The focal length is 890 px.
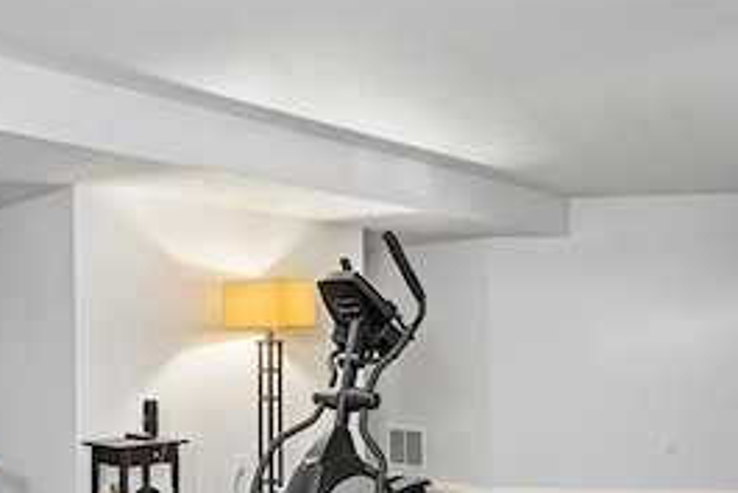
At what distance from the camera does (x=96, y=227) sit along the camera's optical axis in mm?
4619

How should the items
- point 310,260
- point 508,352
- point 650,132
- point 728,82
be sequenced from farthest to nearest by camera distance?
point 508,352, point 310,260, point 650,132, point 728,82

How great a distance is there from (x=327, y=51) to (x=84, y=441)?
2387 millimetres

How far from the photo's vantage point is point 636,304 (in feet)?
23.0

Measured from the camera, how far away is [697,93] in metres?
4.30

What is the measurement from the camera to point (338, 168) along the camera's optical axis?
16.3ft

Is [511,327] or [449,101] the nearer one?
[449,101]

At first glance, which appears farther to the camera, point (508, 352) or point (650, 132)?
point (508, 352)

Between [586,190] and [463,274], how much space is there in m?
1.11

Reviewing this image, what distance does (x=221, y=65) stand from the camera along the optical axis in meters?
3.51

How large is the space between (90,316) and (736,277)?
4733mm

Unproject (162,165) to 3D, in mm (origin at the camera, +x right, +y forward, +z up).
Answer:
(-960, 4063, 368)

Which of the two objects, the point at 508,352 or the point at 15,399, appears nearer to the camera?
the point at 15,399

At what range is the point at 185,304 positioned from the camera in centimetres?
509

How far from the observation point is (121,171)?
4159mm

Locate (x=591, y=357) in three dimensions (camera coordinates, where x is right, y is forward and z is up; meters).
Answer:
(1.63, 6.96, -0.87)

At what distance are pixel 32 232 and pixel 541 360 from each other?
3.96 metres

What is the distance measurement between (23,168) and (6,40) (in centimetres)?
95

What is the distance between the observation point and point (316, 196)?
16.4 ft

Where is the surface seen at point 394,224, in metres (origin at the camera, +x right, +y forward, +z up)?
(0.14, 6.09, 0.13)

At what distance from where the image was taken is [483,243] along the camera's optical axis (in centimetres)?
712

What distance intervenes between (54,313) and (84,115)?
146cm

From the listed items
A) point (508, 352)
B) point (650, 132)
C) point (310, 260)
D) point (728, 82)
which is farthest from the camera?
point (508, 352)
